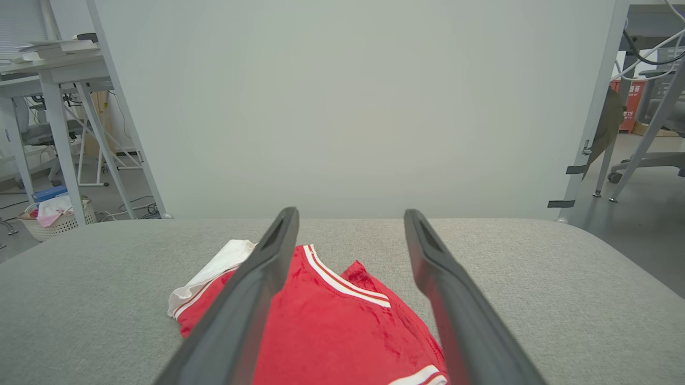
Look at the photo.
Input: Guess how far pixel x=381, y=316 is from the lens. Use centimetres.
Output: 26 cm.
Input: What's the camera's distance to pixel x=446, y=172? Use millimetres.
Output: 676 mm.
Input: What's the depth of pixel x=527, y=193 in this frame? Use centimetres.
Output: 67 cm.
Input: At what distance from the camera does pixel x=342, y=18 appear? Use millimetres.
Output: 565 mm.
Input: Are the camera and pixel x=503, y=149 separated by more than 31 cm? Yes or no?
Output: Yes.
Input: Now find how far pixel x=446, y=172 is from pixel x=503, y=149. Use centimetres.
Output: 14 cm.
